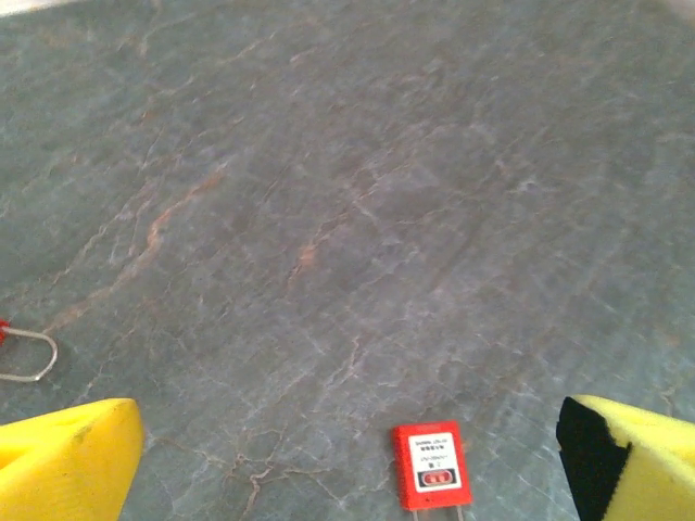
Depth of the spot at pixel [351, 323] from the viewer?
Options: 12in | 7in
12in
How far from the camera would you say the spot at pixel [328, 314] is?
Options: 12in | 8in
12in
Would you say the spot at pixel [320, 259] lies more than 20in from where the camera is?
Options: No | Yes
No
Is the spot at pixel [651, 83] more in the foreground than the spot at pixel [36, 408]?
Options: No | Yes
No
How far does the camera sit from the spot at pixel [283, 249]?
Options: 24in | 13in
13in
